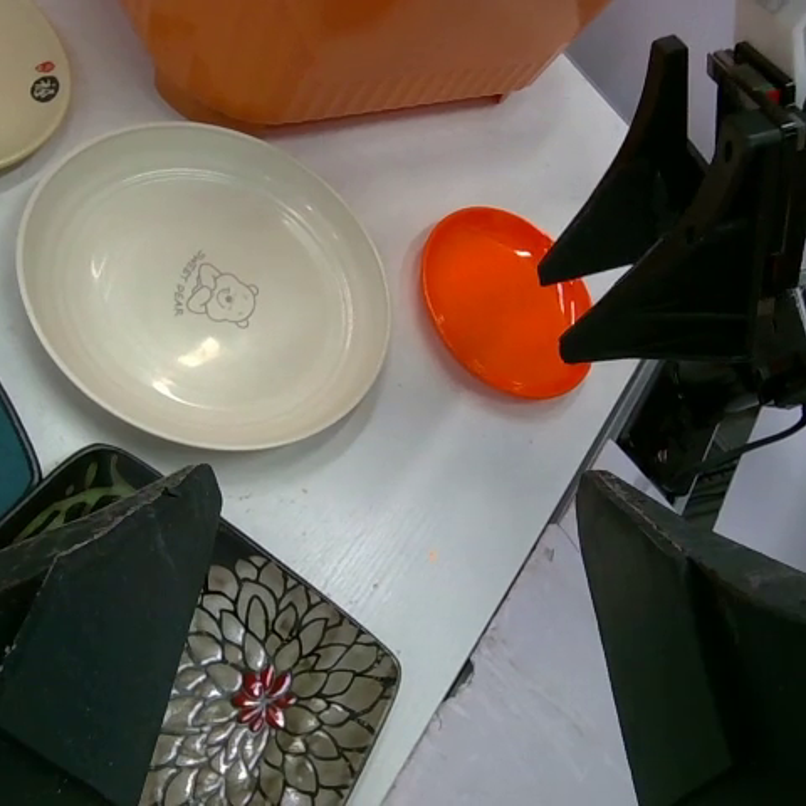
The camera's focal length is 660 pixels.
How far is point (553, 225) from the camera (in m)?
0.55
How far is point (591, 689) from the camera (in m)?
0.41
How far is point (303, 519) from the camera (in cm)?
35.9
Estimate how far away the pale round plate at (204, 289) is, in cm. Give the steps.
Physical size ≈ 19.8 cm
Edge pixels: (48, 178), (361, 397)
Size in pixels = √((361 − 48)² + (397 − 178)²) = 382 px
Distance from the camera = focal length × physical size / size in pixels = 660 × 19.8 / 382 = 34.2 cm
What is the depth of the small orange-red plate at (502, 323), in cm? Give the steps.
Physical size ≈ 15.0 cm
Edge pixels: (446, 219), (568, 390)
Size in pixels = √((568 − 446)² + (390 − 219)²) = 210 px
Distance from the camera = focal length × physical size / size in pixels = 660 × 15.0 / 210 = 47.1 cm
